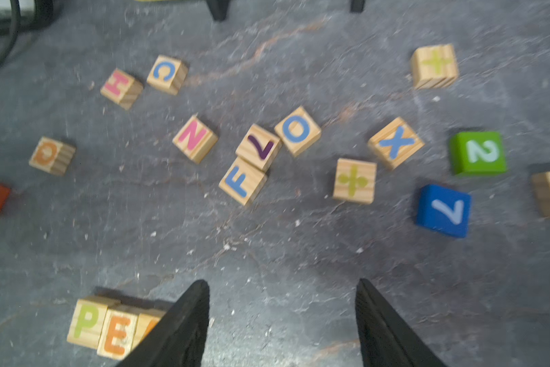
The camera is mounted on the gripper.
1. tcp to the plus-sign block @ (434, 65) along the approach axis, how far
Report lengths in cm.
15.1
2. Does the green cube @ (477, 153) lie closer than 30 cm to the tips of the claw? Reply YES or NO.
YES
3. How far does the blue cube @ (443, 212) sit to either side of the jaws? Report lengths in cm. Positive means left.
-11.6
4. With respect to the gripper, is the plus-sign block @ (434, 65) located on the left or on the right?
right
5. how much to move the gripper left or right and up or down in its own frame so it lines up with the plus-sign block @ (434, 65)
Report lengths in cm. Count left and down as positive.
[-12.9, -7.3]
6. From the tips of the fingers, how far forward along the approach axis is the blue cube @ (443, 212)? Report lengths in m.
0.074
